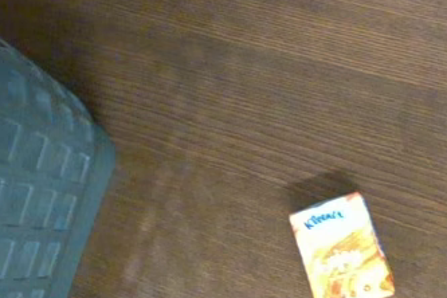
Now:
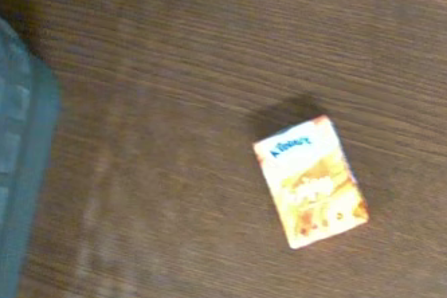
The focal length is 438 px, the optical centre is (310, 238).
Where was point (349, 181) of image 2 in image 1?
[378, 255]
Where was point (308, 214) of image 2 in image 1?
[337, 284]
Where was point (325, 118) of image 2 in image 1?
[357, 195]
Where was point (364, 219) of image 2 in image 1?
[390, 292]
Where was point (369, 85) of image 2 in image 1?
[400, 165]
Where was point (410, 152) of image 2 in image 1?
[436, 229]
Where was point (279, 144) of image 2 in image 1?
[314, 217]
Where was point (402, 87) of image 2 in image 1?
[430, 169]
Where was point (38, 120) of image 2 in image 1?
[93, 182]
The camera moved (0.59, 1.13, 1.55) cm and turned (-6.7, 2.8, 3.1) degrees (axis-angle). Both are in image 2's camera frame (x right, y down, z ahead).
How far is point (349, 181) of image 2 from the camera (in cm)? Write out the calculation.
Same point in image 1: (378, 255)
Lens distortion: small
Without the rotation = (378, 255) rotated by (6.7, -2.8, -3.1) degrees = (356, 201)
Shift in y = 201 - 181 = 20 px
Pixels from centre = 201 - 238 = -37 px
Depth = (focal length * move down - pixels from centre * move ahead) / shift = (438 * 1.13 - (-37) * 1.55) / 20 = (494.94 - (-57.35)) / 20 = 552.29 / 20 = 27.6 cm
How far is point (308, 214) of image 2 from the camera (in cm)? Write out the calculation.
Same point in image 1: (337, 284)
Lens distortion: small
Without the rotation = (337, 284) rotated by (6.7, -2.8, -3.1) degrees = (317, 232)
Shift in y = 232 - 214 = 18 px
Pixels from centre = 232 - 238 = -6 px
Depth = (focal length * move down - pixels from centre * move ahead) / shift = (438 * 1.13 - (-6) * 1.55) / 18 = (494.94 - (-9.3)) / 18 = 504.24 / 18 = 28.0 cm
